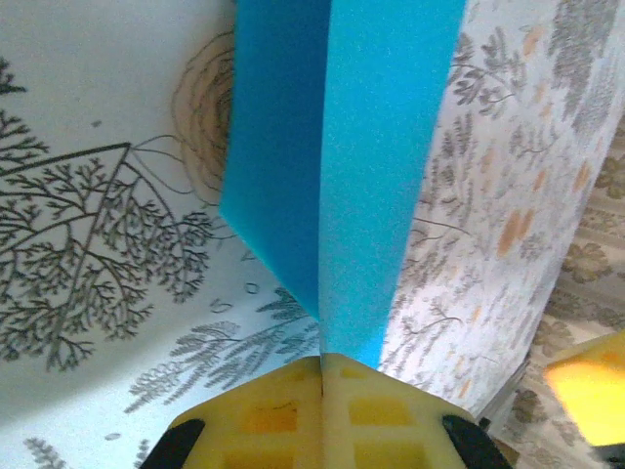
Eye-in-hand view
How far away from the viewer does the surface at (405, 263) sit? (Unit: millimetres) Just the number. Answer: 177
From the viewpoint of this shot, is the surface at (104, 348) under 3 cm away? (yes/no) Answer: No
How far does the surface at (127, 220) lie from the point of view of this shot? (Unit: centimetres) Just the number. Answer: 7.7
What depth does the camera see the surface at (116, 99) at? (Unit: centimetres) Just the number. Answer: 6.8
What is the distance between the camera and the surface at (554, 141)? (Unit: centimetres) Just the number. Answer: 29.8
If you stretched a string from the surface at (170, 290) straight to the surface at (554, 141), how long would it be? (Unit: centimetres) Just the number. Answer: 31.7
